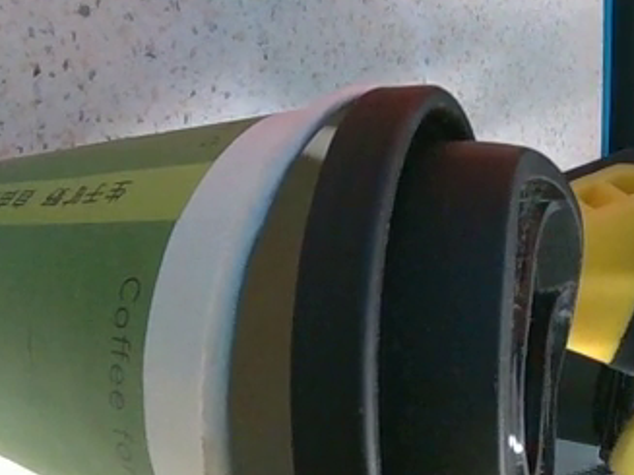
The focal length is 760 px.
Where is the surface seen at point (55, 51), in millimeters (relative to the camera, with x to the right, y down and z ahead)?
(-66, -47, 201)

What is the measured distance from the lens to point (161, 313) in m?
0.10

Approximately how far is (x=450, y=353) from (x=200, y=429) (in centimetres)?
3.4

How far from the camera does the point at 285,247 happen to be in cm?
9.5

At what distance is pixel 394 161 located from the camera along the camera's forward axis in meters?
0.09

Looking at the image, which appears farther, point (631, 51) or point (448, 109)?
point (631, 51)

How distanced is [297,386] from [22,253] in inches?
2.48

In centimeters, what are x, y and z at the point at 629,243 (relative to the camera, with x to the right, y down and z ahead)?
(8.2, 0.2, 19.4)

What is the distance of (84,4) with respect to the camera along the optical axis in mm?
208

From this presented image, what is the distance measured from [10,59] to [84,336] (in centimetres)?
10.6

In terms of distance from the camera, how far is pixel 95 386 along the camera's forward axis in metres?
0.11

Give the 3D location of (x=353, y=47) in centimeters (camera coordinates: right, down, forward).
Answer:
(1.5, -7.7, 31.8)

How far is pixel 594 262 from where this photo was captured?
0.633 feet

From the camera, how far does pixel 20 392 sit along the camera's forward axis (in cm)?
12.2

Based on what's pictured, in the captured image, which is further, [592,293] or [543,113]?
[543,113]

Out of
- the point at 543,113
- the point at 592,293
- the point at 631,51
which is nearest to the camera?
the point at 592,293

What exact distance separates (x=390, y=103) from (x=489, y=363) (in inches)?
1.45

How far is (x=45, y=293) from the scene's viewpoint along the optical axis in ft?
0.39

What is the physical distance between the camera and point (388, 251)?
0.09 metres

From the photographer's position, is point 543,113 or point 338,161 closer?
point 338,161

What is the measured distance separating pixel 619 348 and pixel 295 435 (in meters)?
0.16

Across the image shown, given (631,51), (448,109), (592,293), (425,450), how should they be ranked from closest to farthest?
(425,450) → (448,109) → (592,293) → (631,51)

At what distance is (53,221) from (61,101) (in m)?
0.09
